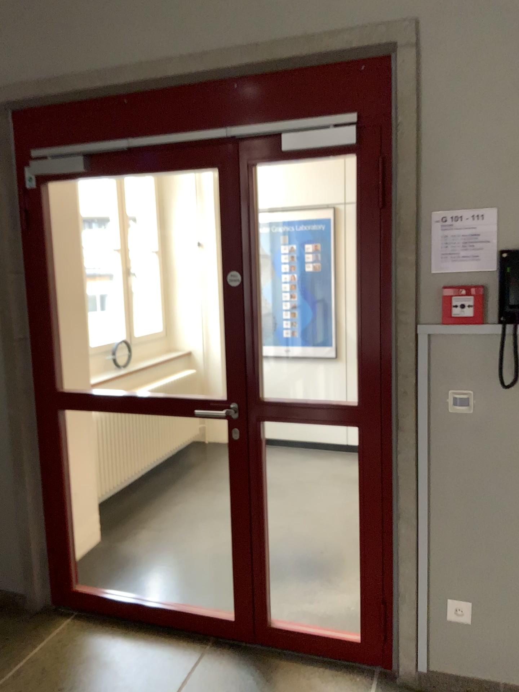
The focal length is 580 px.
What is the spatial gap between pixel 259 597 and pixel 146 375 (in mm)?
2719

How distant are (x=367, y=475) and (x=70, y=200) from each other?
85.3 inches

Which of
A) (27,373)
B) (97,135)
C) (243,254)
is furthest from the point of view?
(27,373)

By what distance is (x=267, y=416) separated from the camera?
2438 mm

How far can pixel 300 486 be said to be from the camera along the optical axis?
171 inches

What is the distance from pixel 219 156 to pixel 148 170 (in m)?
0.32

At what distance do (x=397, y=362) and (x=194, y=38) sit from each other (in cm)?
148

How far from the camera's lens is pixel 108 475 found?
398 cm

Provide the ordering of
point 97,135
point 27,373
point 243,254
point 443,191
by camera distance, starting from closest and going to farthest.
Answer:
point 443,191 → point 243,254 → point 97,135 → point 27,373

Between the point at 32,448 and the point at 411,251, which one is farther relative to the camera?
the point at 32,448

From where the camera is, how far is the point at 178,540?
3.51 meters

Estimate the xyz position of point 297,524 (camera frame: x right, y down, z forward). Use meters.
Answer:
(0.25, 1.18, 3.70)

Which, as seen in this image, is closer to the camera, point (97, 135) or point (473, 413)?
point (473, 413)

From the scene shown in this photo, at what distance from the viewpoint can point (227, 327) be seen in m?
2.40

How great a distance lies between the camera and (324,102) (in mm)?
2168

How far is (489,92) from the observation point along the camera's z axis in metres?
1.94

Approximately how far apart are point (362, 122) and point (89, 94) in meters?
1.17

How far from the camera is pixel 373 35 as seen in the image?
6.63 feet

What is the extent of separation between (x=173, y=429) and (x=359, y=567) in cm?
278

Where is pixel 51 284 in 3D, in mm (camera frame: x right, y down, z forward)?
(-961, -253, 2697)

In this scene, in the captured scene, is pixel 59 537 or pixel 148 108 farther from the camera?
pixel 59 537

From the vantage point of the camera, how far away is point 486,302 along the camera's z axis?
202 centimetres

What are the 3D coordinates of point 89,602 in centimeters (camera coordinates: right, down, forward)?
(-82, 128, 280)
